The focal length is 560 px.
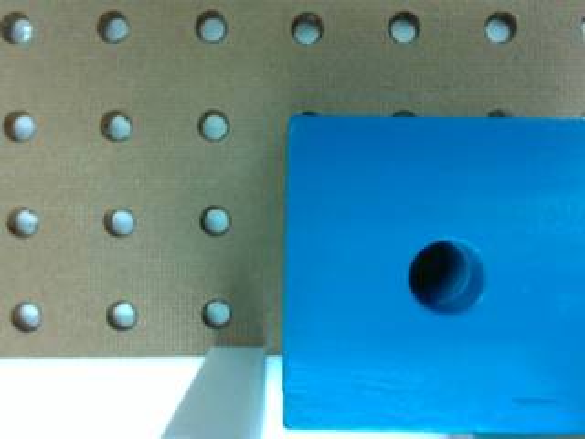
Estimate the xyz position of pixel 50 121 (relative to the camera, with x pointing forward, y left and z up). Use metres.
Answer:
(0.144, 0.062, 0.025)

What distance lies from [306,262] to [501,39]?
0.082m

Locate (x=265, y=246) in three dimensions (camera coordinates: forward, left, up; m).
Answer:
(0.148, 0.007, -0.007)

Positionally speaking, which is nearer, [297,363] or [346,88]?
[297,363]

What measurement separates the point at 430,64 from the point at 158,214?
0.080 meters

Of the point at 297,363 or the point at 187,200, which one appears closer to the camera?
the point at 297,363

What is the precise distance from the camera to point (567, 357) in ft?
0.390

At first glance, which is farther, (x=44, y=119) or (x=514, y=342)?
(x=44, y=119)

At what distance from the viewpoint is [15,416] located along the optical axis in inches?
5.95

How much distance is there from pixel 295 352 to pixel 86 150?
2.96 inches

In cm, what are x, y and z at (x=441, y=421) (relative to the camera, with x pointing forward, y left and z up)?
(12.0, -3.1, -4.3)

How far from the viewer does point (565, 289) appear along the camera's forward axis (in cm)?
11.8

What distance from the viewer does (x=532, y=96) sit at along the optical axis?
0.146 metres

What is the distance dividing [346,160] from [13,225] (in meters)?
0.091

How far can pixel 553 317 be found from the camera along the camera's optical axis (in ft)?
0.388

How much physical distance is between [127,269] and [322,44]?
7.7 centimetres

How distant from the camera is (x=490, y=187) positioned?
0.116 meters

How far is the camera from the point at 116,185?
0.479ft

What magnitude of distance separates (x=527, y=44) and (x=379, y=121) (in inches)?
2.25

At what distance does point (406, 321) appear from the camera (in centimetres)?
11.8

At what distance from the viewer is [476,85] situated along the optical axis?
0.477ft
